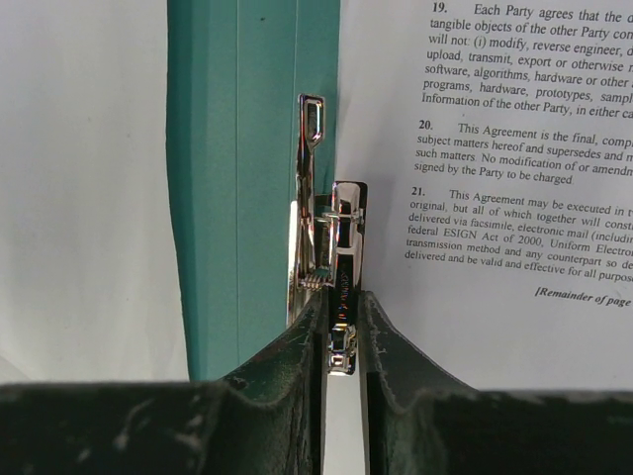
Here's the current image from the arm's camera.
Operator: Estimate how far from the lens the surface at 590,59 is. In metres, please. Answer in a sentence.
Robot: The camera sees the surface at 590,59 at a depth of 0.122 m.
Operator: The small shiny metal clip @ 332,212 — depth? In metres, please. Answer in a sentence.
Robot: From the viewpoint of this photo, the small shiny metal clip @ 332,212 is 0.151 m away.
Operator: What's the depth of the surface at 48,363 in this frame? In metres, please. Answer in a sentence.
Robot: The surface at 48,363 is at a depth of 0.216 m.
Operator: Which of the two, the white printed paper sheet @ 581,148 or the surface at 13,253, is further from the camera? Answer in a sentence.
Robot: Of the white printed paper sheet @ 581,148 and the surface at 13,253, the one sitting further away is the surface at 13,253.
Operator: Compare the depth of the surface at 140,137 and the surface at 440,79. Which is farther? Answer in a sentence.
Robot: For the surface at 140,137 versus the surface at 440,79, the deeper object is the surface at 140,137.
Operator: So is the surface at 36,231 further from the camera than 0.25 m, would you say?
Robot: no
